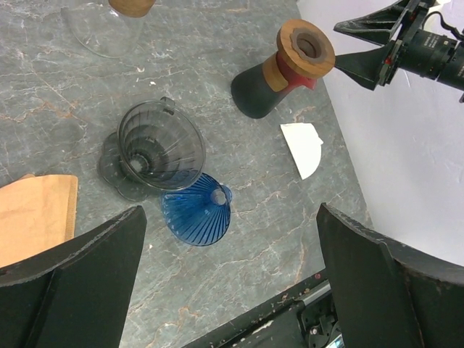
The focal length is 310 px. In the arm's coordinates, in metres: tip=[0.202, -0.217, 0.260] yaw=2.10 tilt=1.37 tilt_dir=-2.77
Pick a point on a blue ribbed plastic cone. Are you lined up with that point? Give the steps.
Blue ribbed plastic cone: at (195, 206)
Where the gripper would land if lowered vertically: (84, 271)
Error right in the image ≈ 0.127 m
Error up in the image ≈ 0.098 m
Image right, in the arm's axes = (cos(yaw), sin(yaw)) = (cos(2.10), sin(2.10)) = (-0.505, 0.863)
Image up, in the arm's axes = (-sin(yaw), cos(yaw)) = (-0.863, -0.505)
Move = error right × image right + error up × image up = 0.127 × (-0.505, 0.863) + 0.098 × (-0.863, -0.505) = (-0.149, 0.060) m
Goal = tip + move = (0.202, -0.217) + (-0.149, 0.060) = (0.053, -0.157) m
Distance to move = √((-0.149)² + 0.060²) = 0.161 m
Lined up (within 0.02 m)? 0.161 ≥ 0.02, so no
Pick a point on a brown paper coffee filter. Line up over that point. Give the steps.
Brown paper coffee filter: at (16, 222)
Where the gripper would land if lowered vertically: (84, 271)
Error right in the image ≈ -0.071 m
Error up in the image ≈ 0.037 m
Image right, in the arm's axes = (cos(yaw), sin(yaw)) = (cos(2.10), sin(2.10)) = (-0.505, 0.863)
Image up, in the arm's axes = (-sin(yaw), cos(yaw)) = (-0.863, -0.505)
Move = error right × image right + error up × image up = -0.071 × (-0.505, 0.863) + 0.037 × (-0.863, -0.505) = (0.004, -0.080) m
Goal = tip + move = (0.202, -0.217) + (0.004, -0.080) = (0.206, -0.297) m
Distance to move = √(0.004² + (-0.080)²) = 0.080 m
Lined up already (within 0.02 m)? 0.080 ≥ 0.02, so no
